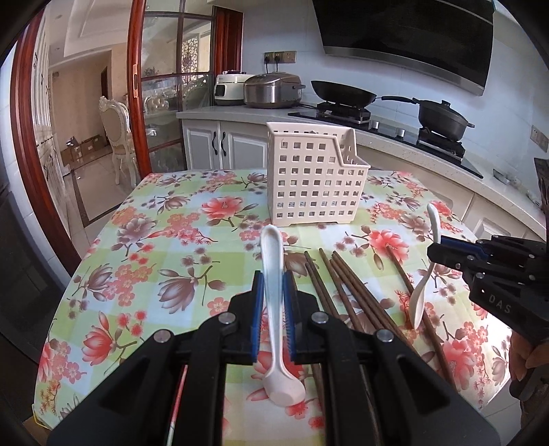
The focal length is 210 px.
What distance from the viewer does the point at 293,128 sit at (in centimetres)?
31.2

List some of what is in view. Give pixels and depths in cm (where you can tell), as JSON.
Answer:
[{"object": "wok", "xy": [343, 93], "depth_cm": 70.9}, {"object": "rice cooker", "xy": [273, 90], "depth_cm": 93.6}, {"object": "white spoon", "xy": [275, 309], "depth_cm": 11.8}, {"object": "pot", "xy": [443, 118]}, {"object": "glass door", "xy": [161, 86]}, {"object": "white perforated utensil caddy", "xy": [314, 178], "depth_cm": 28.6}]

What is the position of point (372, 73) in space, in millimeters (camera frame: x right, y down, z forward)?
(552, -851, 863)

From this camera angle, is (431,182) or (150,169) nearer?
(431,182)

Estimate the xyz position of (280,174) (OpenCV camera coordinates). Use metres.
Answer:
(0.009, -0.068, 0.277)

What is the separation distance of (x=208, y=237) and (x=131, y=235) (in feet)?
0.472

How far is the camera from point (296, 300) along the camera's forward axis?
0.313 feet

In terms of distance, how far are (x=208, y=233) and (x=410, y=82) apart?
48.35 inches

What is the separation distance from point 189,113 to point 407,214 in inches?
46.67

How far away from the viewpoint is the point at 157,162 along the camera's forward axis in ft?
4.174

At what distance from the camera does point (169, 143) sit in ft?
4.272

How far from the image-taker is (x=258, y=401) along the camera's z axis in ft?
0.448

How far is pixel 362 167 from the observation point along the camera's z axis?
0.917 feet

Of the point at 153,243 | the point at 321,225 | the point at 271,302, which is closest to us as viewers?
the point at 271,302

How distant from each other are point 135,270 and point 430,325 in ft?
1.290

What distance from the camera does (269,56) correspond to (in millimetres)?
1129

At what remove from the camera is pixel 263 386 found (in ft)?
0.490

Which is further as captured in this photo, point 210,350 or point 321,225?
point 321,225
